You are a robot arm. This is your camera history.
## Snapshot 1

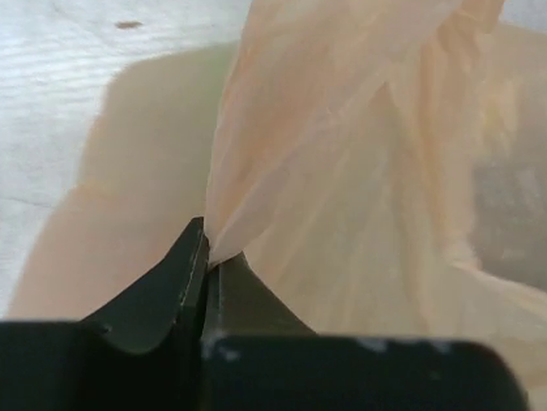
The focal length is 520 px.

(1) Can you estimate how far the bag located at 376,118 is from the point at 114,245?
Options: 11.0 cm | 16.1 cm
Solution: 16.1 cm
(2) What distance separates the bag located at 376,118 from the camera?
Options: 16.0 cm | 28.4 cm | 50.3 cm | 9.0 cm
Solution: 28.4 cm
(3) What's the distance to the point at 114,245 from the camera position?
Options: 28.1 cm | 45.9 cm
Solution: 28.1 cm
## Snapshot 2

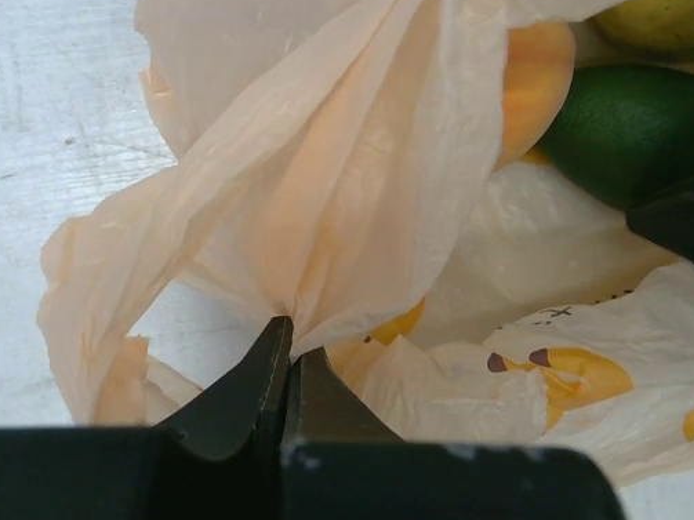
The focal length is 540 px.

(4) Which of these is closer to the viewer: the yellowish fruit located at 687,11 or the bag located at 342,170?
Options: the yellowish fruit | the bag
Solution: the bag
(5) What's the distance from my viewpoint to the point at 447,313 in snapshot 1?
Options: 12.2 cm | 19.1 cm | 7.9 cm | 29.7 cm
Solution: 29.7 cm
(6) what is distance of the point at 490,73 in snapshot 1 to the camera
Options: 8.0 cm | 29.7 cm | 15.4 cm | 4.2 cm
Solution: 29.7 cm
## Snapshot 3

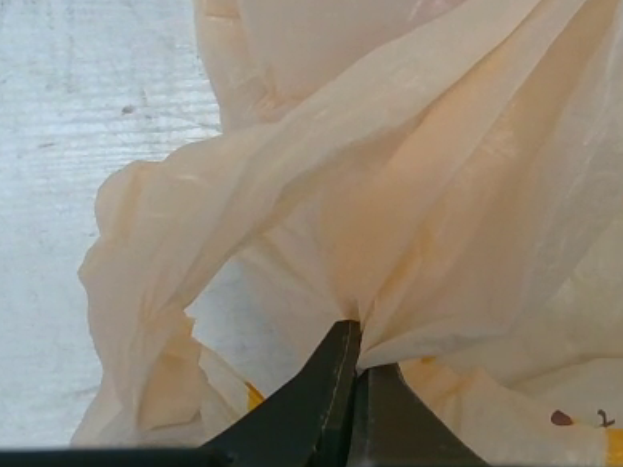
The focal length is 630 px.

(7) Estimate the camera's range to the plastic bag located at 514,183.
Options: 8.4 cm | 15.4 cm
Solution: 15.4 cm
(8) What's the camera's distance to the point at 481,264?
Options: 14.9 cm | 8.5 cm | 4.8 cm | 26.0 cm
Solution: 14.9 cm
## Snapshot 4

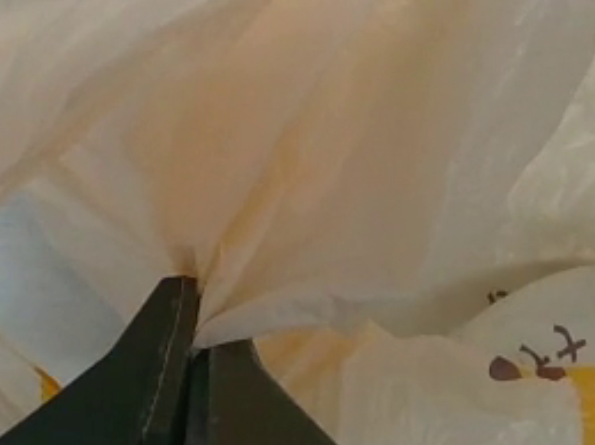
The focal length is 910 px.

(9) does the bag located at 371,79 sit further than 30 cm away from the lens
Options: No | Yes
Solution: No
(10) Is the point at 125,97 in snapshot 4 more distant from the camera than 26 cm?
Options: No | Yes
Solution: No
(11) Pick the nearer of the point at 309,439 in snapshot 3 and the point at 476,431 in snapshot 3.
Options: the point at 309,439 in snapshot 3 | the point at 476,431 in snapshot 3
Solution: the point at 309,439 in snapshot 3
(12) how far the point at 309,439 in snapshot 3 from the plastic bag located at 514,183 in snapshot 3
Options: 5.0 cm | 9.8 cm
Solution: 9.8 cm
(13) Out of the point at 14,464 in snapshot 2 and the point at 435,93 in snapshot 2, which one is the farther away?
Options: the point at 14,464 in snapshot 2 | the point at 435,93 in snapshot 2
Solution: the point at 435,93 in snapshot 2
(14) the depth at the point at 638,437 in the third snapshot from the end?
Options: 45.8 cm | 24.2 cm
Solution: 24.2 cm
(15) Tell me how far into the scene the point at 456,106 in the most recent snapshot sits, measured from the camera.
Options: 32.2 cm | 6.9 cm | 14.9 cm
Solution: 14.9 cm
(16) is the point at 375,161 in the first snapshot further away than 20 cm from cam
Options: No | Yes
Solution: Yes
